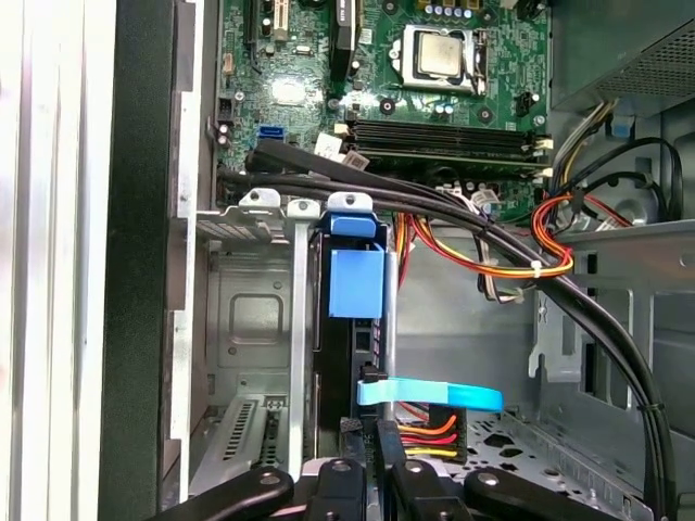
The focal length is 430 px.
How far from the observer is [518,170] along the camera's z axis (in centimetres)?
30.0

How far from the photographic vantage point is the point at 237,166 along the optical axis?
0.30 m

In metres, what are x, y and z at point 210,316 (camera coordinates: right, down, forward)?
(-0.098, 0.036, 0.305)

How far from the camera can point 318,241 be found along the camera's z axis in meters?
0.17

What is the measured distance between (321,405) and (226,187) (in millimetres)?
168

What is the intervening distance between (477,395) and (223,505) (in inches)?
4.14

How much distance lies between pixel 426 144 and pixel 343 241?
17.1 centimetres

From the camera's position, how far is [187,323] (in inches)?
5.86

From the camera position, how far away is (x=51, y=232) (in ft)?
0.99

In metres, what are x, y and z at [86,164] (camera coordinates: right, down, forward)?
(-0.187, -0.073, 0.304)

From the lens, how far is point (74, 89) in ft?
1.00

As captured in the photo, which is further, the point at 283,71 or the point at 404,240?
the point at 283,71

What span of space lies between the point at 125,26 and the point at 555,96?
310mm

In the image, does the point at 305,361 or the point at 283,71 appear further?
the point at 283,71

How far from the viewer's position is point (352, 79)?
1.014 ft

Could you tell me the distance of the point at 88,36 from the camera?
0.30 metres

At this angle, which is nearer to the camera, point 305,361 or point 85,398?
point 305,361
